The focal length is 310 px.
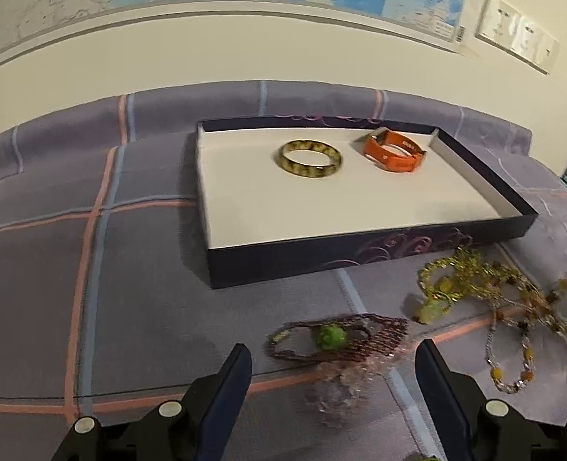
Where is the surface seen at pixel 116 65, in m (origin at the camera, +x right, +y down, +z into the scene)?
(-0.212, -0.207, 0.307)

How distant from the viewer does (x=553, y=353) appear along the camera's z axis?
15.2 centimetres

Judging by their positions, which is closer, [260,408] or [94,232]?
[260,408]

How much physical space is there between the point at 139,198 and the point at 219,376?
19.4 cm

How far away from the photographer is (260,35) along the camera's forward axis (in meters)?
0.336

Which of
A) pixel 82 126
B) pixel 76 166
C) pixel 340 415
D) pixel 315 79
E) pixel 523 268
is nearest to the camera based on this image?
pixel 340 415

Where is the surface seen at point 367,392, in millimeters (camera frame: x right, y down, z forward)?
(41, 82, 139)

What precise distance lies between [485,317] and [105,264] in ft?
0.869

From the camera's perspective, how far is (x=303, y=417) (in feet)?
0.418

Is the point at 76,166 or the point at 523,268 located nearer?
the point at 523,268

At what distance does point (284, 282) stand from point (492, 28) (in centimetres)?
53.8

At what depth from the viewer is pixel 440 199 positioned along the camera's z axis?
28.1 centimetres

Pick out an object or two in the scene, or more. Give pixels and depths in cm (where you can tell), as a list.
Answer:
- green bead (338, 338): 15.3 cm
- bed (51, 275)

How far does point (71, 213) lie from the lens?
0.719 ft

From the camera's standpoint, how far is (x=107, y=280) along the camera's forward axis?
0.582 ft

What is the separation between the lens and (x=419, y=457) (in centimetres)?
11.0

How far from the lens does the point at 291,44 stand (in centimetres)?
35.1

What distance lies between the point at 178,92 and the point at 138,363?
0.316 metres
